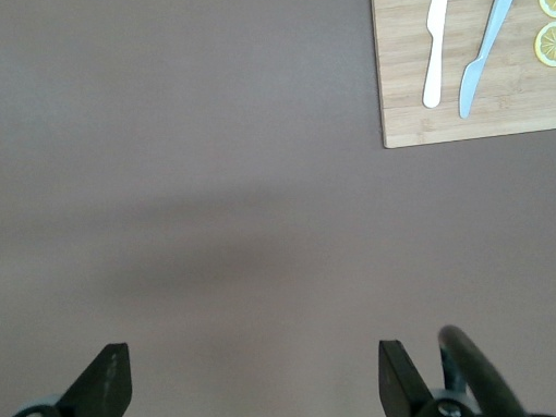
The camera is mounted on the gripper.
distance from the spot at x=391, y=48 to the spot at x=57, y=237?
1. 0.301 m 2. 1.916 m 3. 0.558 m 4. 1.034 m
3.
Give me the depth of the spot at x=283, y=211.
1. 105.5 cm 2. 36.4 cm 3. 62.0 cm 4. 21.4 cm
3.
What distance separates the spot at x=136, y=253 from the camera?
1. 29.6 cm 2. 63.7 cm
2.
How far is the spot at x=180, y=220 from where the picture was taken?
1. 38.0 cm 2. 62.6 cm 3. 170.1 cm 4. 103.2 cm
2.
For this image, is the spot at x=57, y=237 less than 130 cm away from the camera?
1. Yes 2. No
1.
